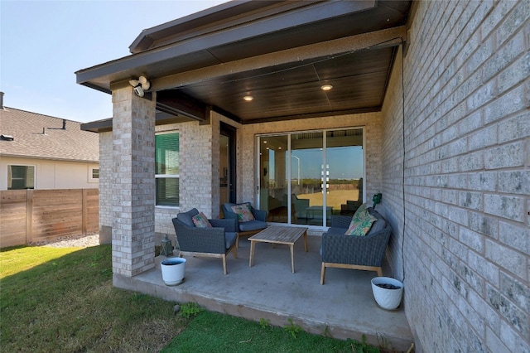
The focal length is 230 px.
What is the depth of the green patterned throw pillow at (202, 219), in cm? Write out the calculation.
Edge pixels: (199, 212), (210, 228)
True size ~ 33.6 cm
Apparent size = sqrt((210 - 199)**2 + (228 - 212)**2) = 19 px
Depth = focal length * true size / apparent size = 230 * 33.6 / 19 = 406.7 cm
